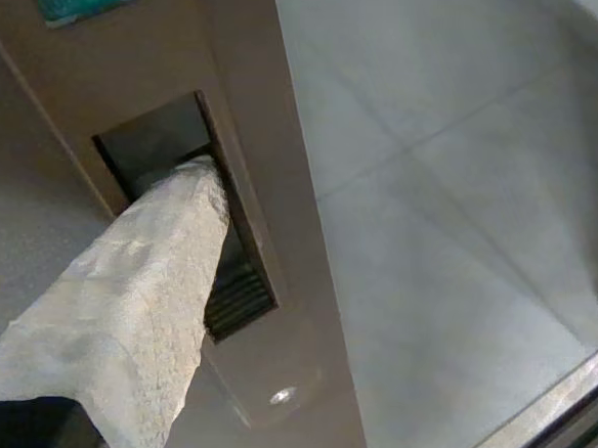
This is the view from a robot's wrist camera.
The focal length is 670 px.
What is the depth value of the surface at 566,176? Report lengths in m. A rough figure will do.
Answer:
1.39 meters.
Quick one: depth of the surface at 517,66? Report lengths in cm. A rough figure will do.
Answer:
154 centimeters.
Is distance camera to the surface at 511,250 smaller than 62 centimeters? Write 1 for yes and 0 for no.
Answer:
0
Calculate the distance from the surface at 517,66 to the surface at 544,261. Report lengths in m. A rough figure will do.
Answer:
0.51 meters.
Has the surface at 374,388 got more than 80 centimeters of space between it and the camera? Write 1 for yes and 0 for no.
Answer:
1
